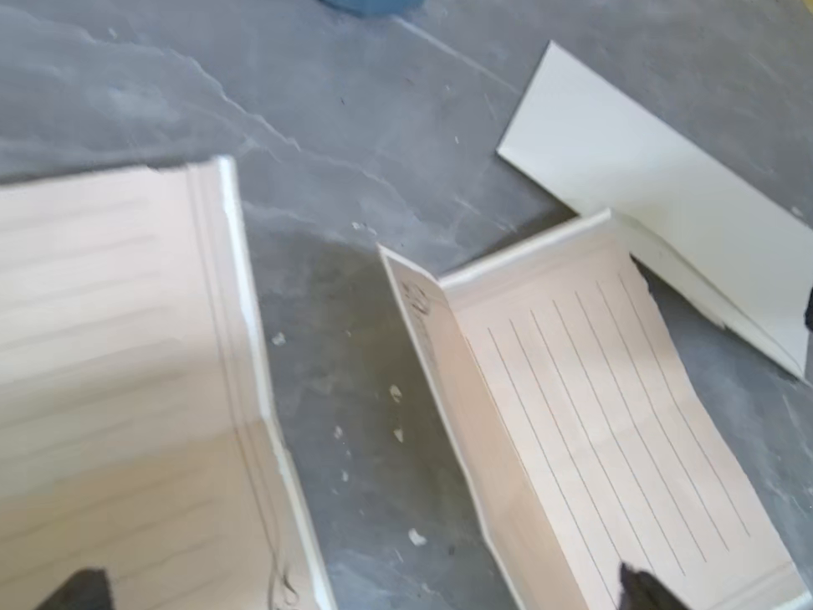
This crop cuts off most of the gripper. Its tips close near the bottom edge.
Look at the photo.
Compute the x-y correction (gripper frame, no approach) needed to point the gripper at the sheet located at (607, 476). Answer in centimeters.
right by 11.9, then down by 10.4
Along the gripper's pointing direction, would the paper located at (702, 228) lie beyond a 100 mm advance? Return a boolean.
true
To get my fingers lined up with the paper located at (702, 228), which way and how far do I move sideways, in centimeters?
right by 22.0
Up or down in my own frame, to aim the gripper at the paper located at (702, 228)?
down
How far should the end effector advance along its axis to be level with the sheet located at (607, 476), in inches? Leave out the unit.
5.2
